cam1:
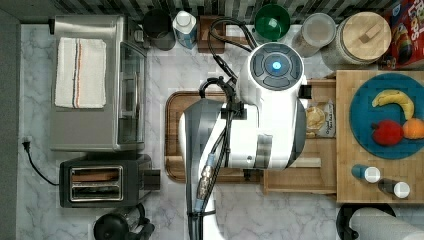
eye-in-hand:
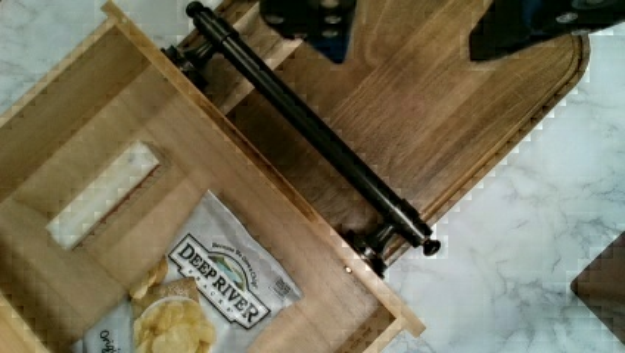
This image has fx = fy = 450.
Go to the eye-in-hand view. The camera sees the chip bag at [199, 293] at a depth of 39 centimeters.
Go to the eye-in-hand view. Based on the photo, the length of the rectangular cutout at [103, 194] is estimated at 12 centimeters.
